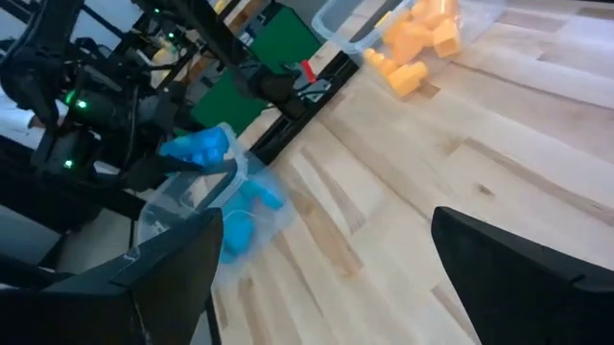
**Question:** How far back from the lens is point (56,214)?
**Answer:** about 3.915 metres

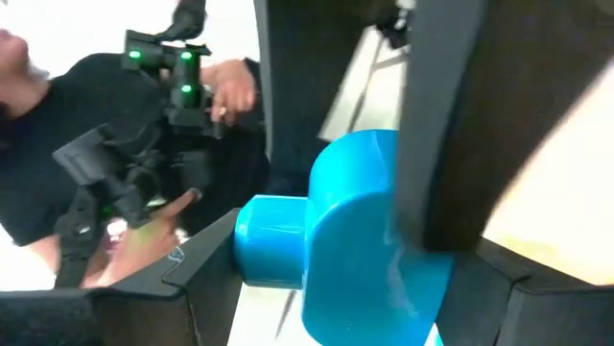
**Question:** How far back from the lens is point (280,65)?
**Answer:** about 0.093 metres

